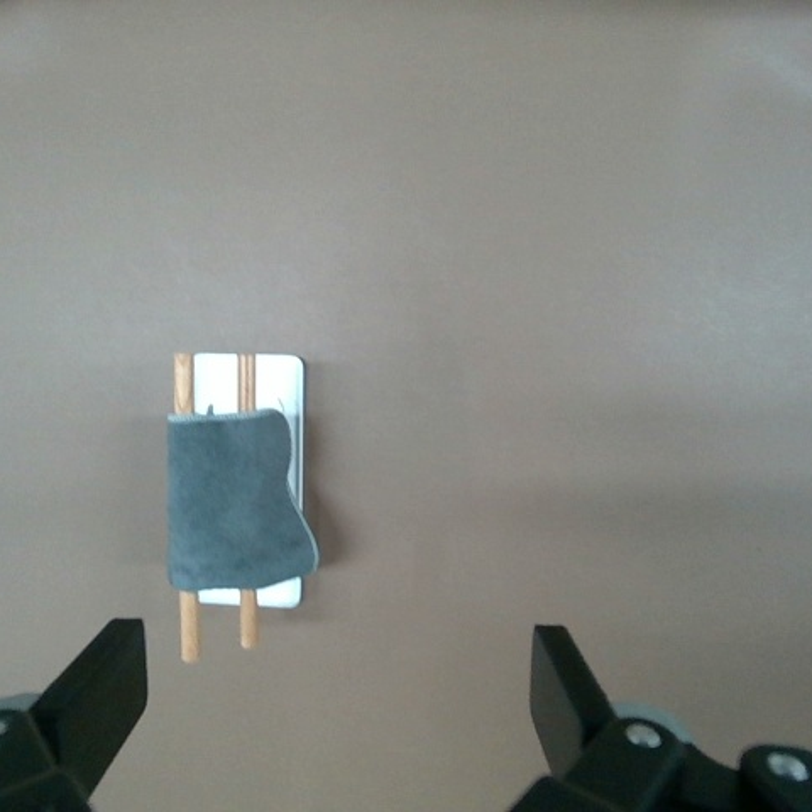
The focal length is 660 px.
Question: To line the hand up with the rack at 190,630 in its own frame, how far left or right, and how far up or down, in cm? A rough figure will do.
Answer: Left 14 cm; down 14 cm.

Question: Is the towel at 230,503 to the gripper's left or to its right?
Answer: Left.

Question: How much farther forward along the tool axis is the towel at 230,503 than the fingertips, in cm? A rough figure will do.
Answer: 35 cm.

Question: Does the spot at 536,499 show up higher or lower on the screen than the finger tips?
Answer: Higher.

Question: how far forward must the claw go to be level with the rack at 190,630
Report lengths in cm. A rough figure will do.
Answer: 34 cm.

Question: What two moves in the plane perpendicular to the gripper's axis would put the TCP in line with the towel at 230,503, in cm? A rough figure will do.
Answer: Left 11 cm; down 4 cm.

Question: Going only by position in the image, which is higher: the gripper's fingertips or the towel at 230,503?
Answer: The towel at 230,503.

